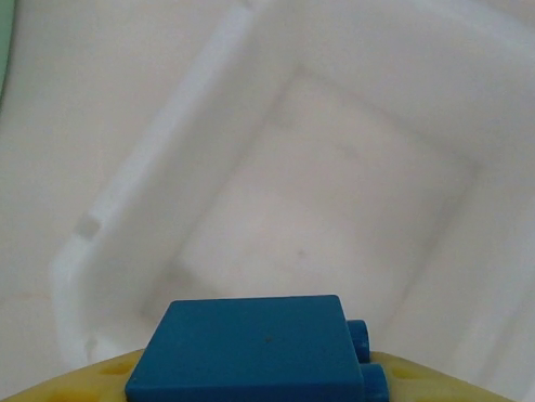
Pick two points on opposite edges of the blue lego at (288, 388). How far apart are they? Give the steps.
Actual span ~ 4.4 cm
Edges: (126, 388), (386, 388)
Apparent span = 386 - 126 = 260 px
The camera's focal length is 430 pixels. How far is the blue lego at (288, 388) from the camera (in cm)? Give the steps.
Depth = focal length * actual span / apparent span = 430 * 4.4 / 260 = 7.3 cm
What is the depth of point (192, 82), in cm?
13.4
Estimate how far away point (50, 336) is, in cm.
20.2
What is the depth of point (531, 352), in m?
0.112
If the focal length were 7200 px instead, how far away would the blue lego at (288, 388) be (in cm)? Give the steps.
Depth = focal length * actual span / apparent span = 7200 * 4.4 / 260 = 121.8 cm
